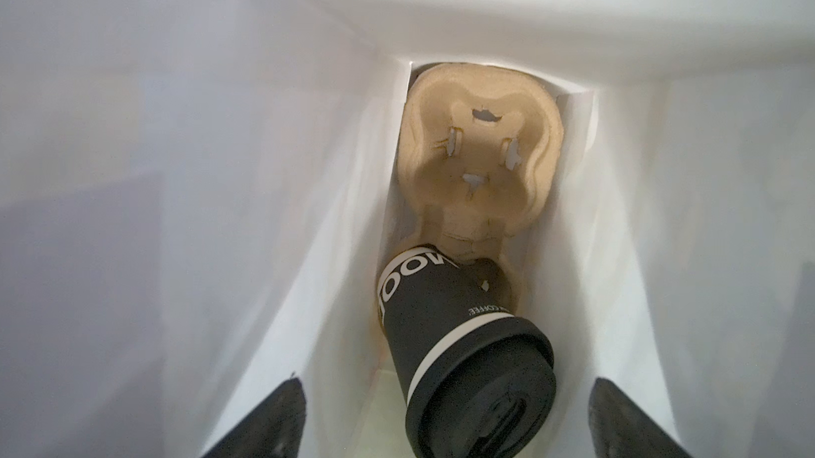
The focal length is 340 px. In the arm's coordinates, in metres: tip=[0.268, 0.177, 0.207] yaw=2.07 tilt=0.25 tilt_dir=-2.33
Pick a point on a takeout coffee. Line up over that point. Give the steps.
Takeout coffee: pixel (459, 349)
Going straight down, the gripper lands at: (459, 229)
Gap right in the picture ≈ 0.003 m
Gap up in the picture ≈ -0.028 m
Picture right, in the arm's axes = (cos(yaw), sin(yaw)) = (cos(2.07), sin(2.07)) = (-0.479, 0.878)
Picture up, in the arm's axes = (-sin(yaw), cos(yaw)) = (-0.878, -0.479)
Move = gap right × picture right + gap up × picture up = 0.003 × (-0.479, 0.878) + (-0.028) × (-0.878, -0.479) = (0.023, 0.016) m
New position = tip + move = (0.268, 0.177) + (0.023, 0.016) = (0.291, 0.193) m
Distance to move = √(0.023² + 0.016²) = 0.028 m
Lined up before moving (within 0.02 m)? 0.028 ≥ 0.02, so no
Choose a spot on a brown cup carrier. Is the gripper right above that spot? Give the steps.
Brown cup carrier: pixel (479, 153)
Going straight down, the gripper lands at: (459, 229)
Gap right in the picture ≈ 0.015 m
Gap up in the picture ≈ 0.049 m
Picture right, in the arm's axes = (cos(yaw), sin(yaw)) = (cos(2.07), sin(2.07)) = (-0.479, 0.878)
Picture up, in the arm's axes = (-sin(yaw), cos(yaw)) = (-0.878, -0.479)
Move = gap right × picture right + gap up × picture up = 0.015 × (-0.479, 0.878) + 0.049 × (-0.878, -0.479) = (-0.050, -0.010) m
New position = tip + move = (0.268, 0.177) + (-0.050, -0.010) = (0.218, 0.167) m
Distance to move = √((-0.050)² + (-0.010)²) = 0.051 m
Lined up (within 0.02 m)? 0.051 ≥ 0.02, so no
